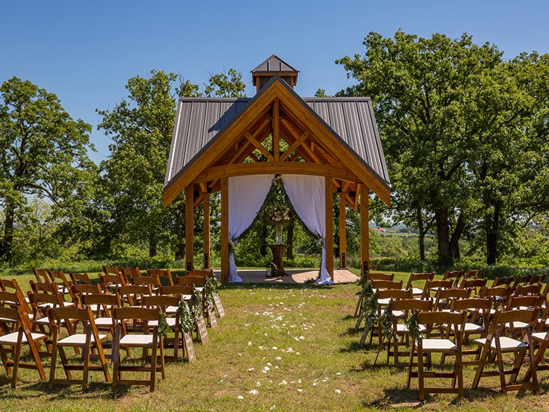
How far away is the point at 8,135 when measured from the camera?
27.0 m

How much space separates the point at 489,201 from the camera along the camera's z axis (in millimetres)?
22831

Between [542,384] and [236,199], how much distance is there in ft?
38.9

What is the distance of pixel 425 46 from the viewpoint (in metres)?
25.0

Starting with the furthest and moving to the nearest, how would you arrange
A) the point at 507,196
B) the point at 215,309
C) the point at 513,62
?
the point at 513,62
the point at 507,196
the point at 215,309

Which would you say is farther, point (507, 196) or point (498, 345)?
point (507, 196)

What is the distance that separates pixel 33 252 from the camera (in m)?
27.7

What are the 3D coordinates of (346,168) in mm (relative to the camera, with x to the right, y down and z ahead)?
(2167, -1127, 16790)

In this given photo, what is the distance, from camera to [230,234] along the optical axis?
17.0m

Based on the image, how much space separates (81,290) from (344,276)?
11325 mm

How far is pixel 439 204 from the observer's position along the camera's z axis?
22510 mm

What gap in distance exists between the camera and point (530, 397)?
19.7 ft

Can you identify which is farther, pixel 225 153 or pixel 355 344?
pixel 225 153

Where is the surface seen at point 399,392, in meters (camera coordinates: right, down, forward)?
(1.40, 2.08, 6.21)

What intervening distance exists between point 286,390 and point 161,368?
1506mm

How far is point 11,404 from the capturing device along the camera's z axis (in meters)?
5.75

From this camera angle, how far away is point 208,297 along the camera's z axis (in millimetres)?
9996

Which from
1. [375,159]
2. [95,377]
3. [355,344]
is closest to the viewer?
[95,377]

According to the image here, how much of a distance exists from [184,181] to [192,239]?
1780 mm

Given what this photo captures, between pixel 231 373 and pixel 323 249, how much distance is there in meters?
9.94

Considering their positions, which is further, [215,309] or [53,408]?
[215,309]

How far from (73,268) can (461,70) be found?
60.7ft

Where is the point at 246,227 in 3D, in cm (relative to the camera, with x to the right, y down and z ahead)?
(-85, 66, 1711)
